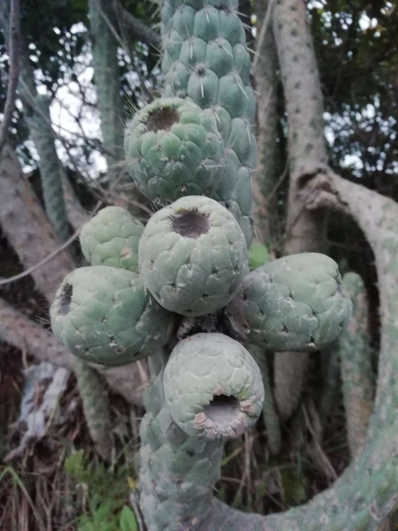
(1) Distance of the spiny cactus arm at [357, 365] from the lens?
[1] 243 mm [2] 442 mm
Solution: 2
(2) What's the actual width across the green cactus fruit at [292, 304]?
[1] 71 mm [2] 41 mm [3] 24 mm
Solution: 2
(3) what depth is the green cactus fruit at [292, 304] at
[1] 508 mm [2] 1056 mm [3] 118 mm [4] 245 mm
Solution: 4
